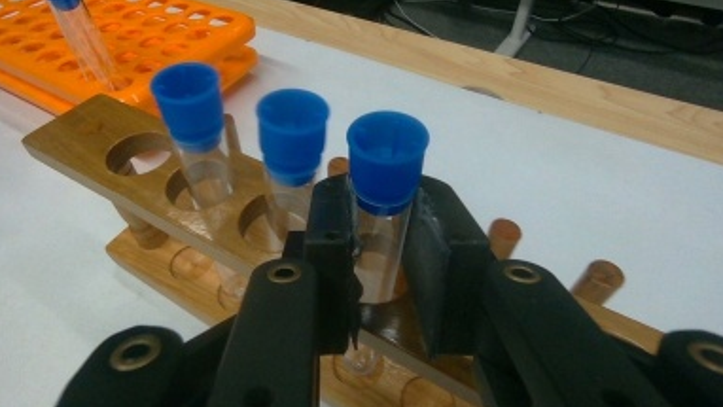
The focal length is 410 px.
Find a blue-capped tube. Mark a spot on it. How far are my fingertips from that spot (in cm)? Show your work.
Where the fingertips would meet: pixel (370, 212), depth: about 11.2 cm
Blue-capped tube: pixel (292, 108), depth: about 9.3 cm
Ahead = object depth - fingertip depth = 9.3 - 11.2 = -1.9 cm
Right of the fingertips: about -1.9 cm
Down from the fingertips: about -2.4 cm
Straight-line distance = sqrt(ahead^2 + right^2 + down^2) = sqrt((-1.9)^2 + (-1.9)^2 + (-2.4)^2) = 3.6 cm
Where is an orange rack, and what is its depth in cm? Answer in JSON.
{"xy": [161, 29], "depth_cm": 28.6}
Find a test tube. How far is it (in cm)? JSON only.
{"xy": [95, 59], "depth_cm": 22.0}
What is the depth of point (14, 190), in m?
0.251
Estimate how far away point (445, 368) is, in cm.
8.0
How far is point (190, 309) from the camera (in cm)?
18.6
